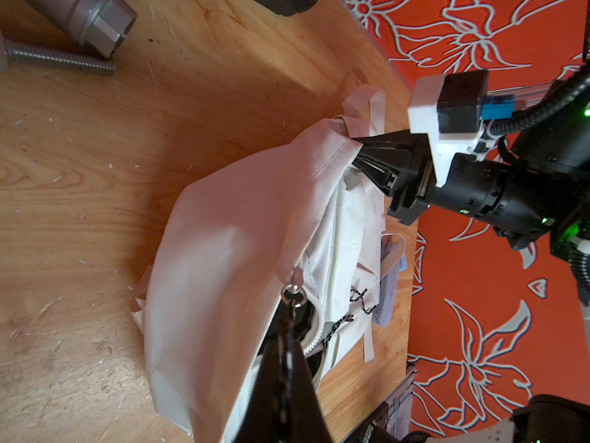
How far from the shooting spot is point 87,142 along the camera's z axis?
0.567 ft

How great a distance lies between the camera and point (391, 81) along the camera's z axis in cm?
54.1

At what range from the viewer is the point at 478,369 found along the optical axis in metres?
0.70

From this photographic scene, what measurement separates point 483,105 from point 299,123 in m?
0.21

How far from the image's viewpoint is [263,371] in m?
0.08

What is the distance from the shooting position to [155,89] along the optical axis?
0.20m

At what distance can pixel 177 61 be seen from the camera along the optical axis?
215 mm

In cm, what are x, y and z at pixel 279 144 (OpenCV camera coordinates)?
(-2.0, -9.3, 31.5)

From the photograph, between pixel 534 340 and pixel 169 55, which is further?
pixel 534 340

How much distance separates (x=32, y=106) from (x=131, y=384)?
21.2 cm

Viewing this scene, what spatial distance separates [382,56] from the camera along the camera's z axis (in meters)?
0.51

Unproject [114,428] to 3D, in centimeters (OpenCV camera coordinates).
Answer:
(-15.1, 16.0, 20.3)

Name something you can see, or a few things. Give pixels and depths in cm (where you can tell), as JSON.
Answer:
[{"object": "black-and-white zip pull cord", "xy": [291, 306]}, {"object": "metal cylinder", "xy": [90, 19], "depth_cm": 13.8}, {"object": "steel bolt", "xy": [52, 57], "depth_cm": 14.5}]

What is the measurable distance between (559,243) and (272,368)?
0.907ft

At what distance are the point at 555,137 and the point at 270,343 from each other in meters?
0.27

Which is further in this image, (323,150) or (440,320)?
(440,320)

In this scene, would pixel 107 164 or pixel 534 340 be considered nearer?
pixel 107 164

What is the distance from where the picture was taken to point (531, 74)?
1.934ft
